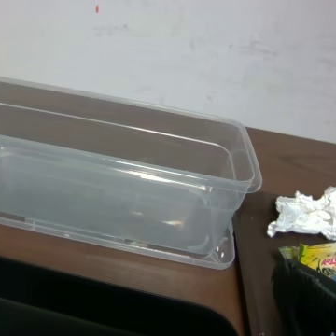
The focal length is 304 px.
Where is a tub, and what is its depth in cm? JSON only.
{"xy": [91, 177], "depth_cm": 26.3}
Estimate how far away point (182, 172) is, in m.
0.24
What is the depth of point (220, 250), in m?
0.31
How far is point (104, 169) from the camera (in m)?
0.25
